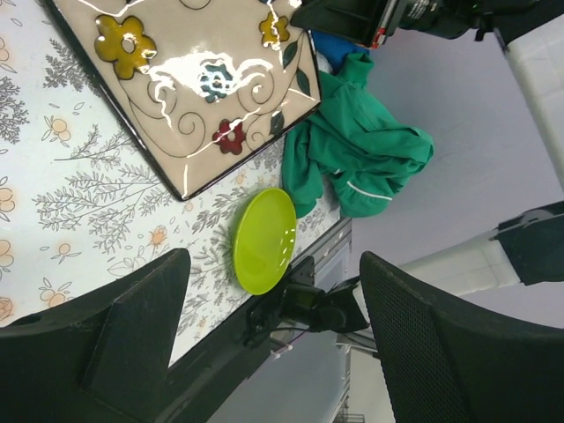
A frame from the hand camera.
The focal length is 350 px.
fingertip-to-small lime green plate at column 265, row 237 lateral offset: left: 13 mm
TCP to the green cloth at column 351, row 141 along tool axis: 319 mm
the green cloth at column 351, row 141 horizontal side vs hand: right
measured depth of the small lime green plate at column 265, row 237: 497 mm
